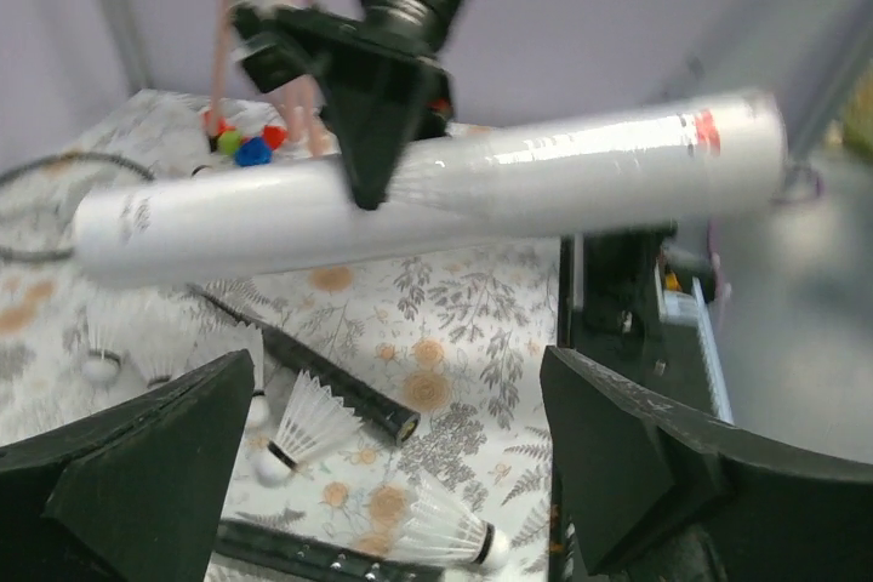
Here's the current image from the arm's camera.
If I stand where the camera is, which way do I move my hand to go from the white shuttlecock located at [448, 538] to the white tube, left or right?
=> right
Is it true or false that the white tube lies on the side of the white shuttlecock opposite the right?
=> false
